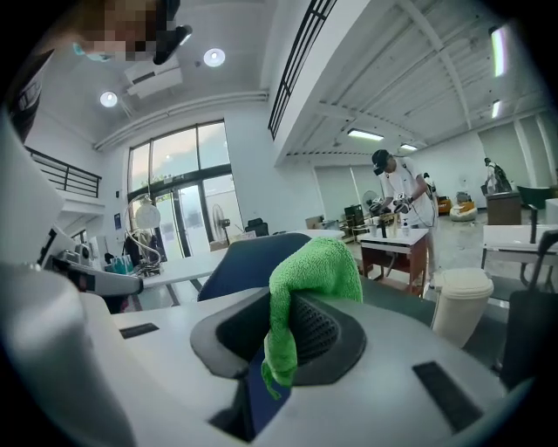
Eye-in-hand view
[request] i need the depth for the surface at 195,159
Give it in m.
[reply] 3.27
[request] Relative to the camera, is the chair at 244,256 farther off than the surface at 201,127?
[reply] No.
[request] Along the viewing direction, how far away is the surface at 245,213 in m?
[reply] 3.38
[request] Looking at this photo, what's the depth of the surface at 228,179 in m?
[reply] 3.49
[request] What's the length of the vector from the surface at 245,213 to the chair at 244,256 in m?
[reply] 3.15
